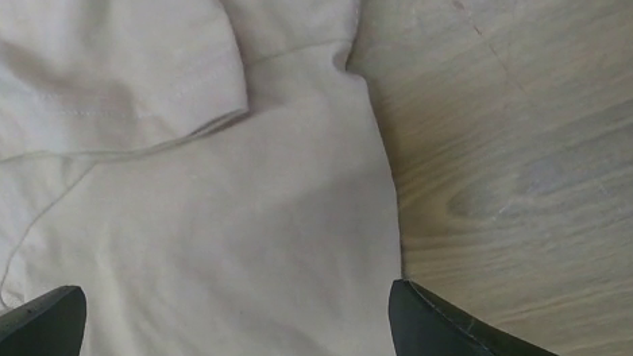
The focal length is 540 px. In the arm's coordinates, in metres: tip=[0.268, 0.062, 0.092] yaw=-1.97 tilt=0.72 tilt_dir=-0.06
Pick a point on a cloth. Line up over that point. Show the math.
Cloth: at (228, 240)
Where the gripper would land: (291, 241)
Gap right in the picture ≈ -0.027 m
Gap up in the picture ≈ -0.001 m
Picture right, in the arm's axes = (cos(yaw), sin(yaw)) = (cos(-1.97), sin(-1.97)) = (-0.389, -0.921)
Picture up, in the arm's axes = (-sin(yaw), cos(yaw)) = (0.921, -0.389)
Move = gap right × picture right + gap up × picture up = -0.027 × (-0.389, -0.921) + (-0.001) × (0.921, -0.389) = (0.010, 0.025) m
Target = tip + move = (0.268, 0.062) + (0.010, 0.025) = (0.278, 0.087) m
Length of the move = √(0.010² + 0.025²) = 0.027 m
Lined up already (within 0.02 m)? 0.027 ≥ 0.02, so no
